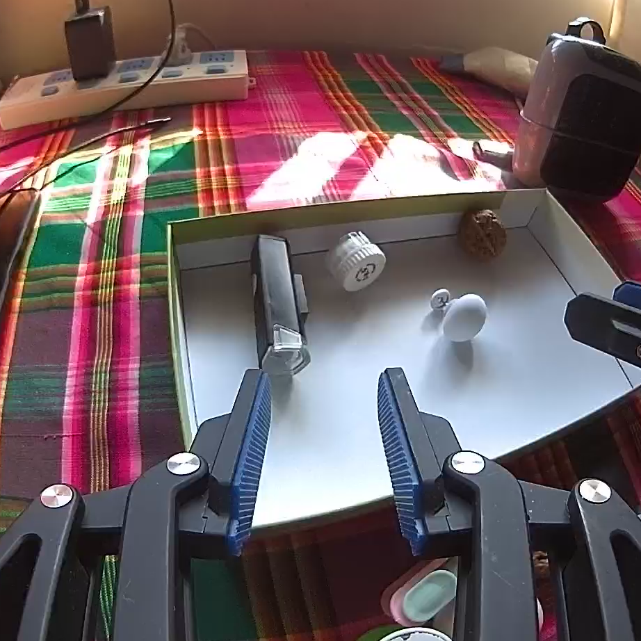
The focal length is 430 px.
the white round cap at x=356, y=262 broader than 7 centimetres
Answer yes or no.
No.
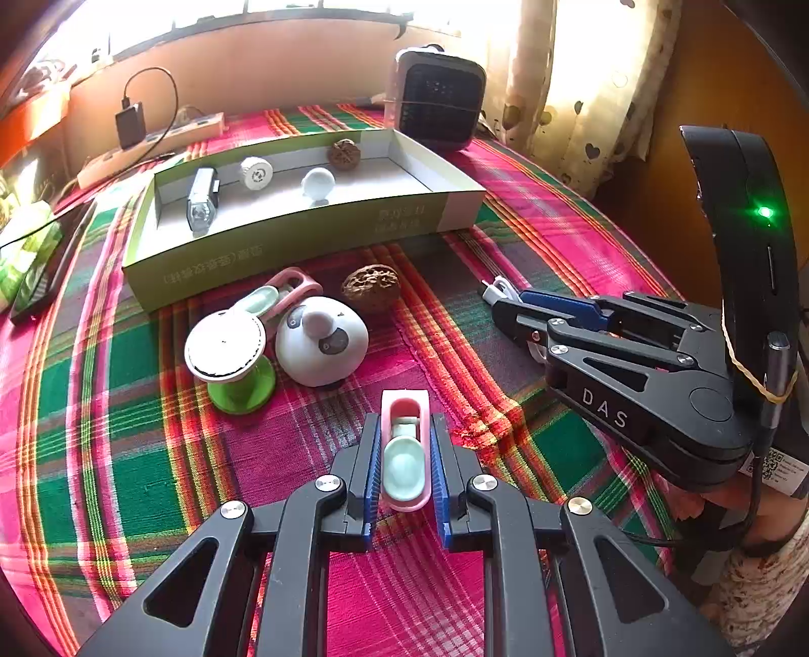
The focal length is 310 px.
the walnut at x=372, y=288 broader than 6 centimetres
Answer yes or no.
No.
